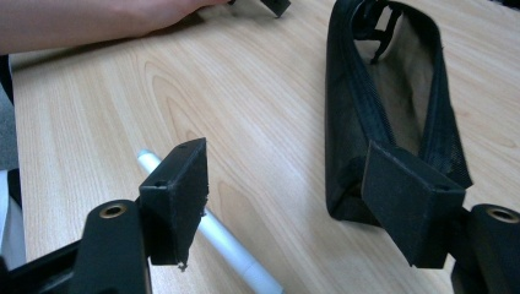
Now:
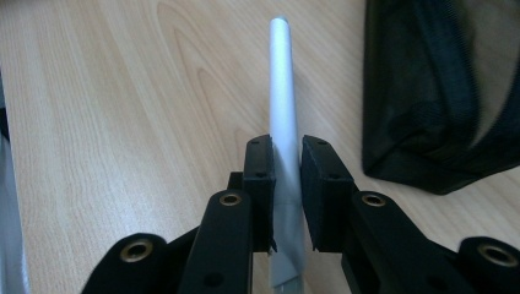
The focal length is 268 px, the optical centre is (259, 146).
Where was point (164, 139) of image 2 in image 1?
hidden
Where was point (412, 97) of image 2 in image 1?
[352, 153]
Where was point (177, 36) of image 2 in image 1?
[169, 103]
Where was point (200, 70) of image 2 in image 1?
[188, 132]
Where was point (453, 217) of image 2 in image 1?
hidden
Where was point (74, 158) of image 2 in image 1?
[78, 215]
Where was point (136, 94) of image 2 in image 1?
[133, 156]
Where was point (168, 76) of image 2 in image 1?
[161, 138]
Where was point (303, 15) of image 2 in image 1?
[276, 80]
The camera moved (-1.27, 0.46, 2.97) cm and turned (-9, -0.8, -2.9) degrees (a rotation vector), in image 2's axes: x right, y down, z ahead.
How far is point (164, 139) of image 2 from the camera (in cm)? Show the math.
Same point in image 1: hidden, so can't triangulate
Depth by eye ≈ 16.5 cm
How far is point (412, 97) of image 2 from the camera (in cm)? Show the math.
Same point in image 1: (352, 153)
Lens distortion: small
Corrected for the turn = (352, 153) rotated by (9, 0.8, 2.9) degrees = (357, 116)
Shift in x = 357 - 412 = -55 px
Pixels from centre = 357 - 259 = 98 px
Depth = (focal length · move right - pixels from centre · move ahead) / shift = (268 · (-1.27) - 98 · 2.97) / (-55) = (-340.36 - 291.06) / (-55) = -631.42 / (-55) = 11.5 cm
